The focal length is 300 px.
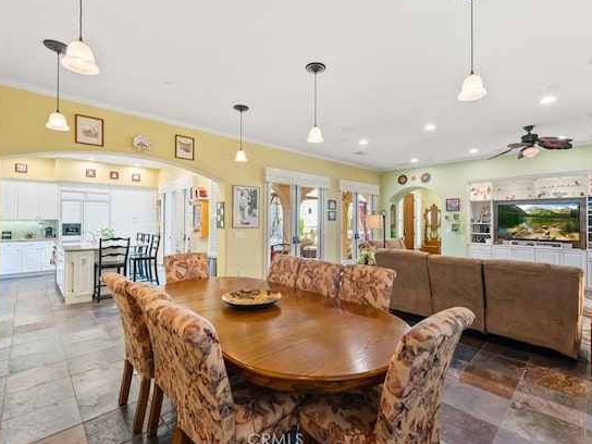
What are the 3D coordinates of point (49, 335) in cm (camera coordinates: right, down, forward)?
(-287, 133, 370)

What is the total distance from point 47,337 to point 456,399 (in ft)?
14.1

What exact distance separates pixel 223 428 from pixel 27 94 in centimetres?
425

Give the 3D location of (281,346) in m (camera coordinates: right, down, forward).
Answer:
(-0.07, 0.62, 1.54)

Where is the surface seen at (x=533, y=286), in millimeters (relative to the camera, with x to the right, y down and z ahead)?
(2335, 632, 2906)

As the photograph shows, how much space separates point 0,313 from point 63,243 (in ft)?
7.32

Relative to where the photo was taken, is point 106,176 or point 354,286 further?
point 106,176

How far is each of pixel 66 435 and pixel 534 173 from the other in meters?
8.05

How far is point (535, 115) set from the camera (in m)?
4.15

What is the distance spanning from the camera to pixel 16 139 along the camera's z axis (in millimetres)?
3506

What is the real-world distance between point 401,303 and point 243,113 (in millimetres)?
3393

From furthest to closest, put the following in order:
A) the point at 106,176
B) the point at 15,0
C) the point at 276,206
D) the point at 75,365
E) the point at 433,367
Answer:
1. the point at 106,176
2. the point at 276,206
3. the point at 75,365
4. the point at 15,0
5. the point at 433,367

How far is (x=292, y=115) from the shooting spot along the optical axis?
14.3 ft

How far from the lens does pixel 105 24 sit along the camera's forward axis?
236 cm

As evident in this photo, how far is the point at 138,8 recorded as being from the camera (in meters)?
2.18

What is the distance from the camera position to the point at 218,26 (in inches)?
92.9

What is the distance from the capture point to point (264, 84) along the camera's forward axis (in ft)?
11.0

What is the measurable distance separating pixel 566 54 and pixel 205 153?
4.61 meters

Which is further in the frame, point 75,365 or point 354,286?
point 75,365

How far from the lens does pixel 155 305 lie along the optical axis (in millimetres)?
1412

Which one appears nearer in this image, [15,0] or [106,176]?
[15,0]

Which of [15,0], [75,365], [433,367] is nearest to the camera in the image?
[433,367]

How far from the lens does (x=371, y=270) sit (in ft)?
7.80
